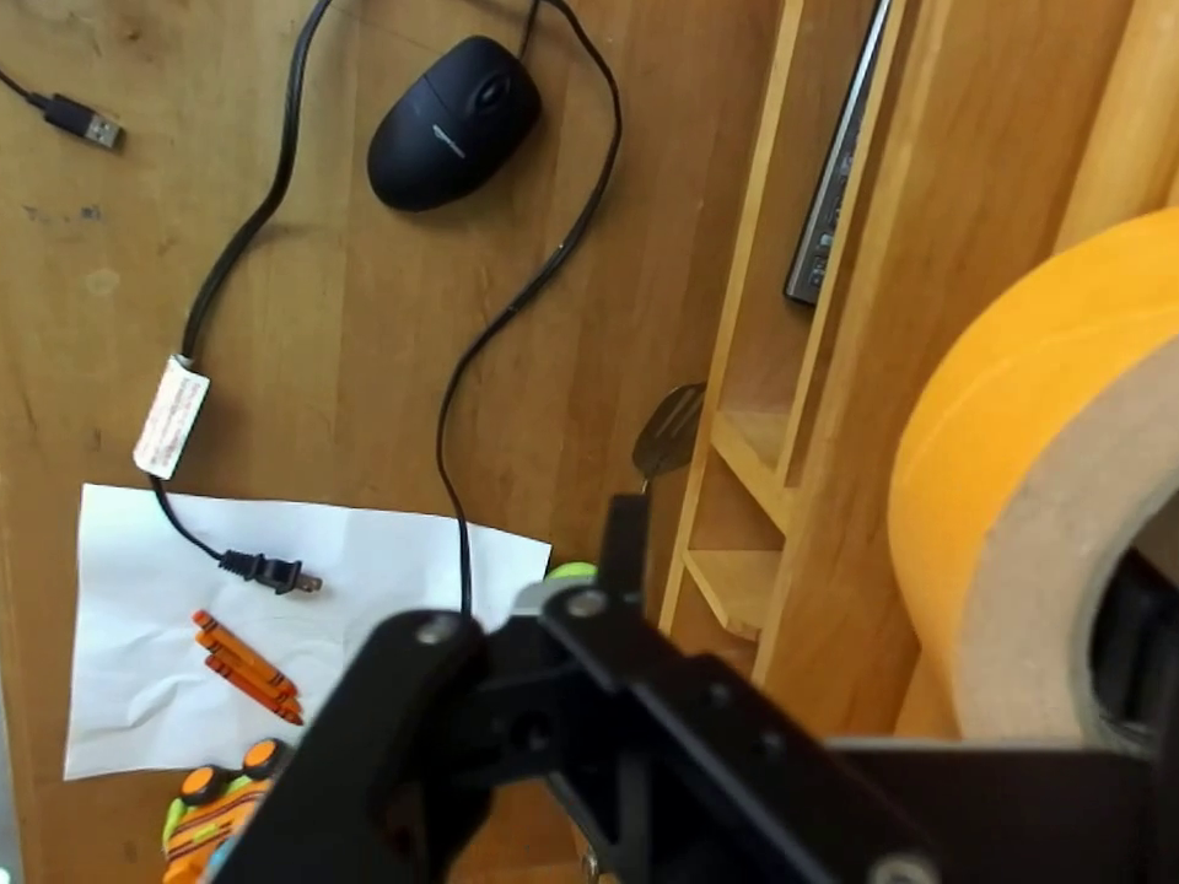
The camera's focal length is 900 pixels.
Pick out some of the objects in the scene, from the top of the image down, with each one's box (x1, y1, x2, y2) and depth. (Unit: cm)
1. black power cord: [149, 0, 332, 594], 55.4 cm
2. black computer mouse: [367, 36, 542, 211], 48.0 cm
3. white paper sheet: [65, 485, 550, 780], 58.6 cm
4. orange crayon: [193, 610, 300, 694], 57.9 cm
5. orange toy car: [162, 739, 292, 884], 61.0 cm

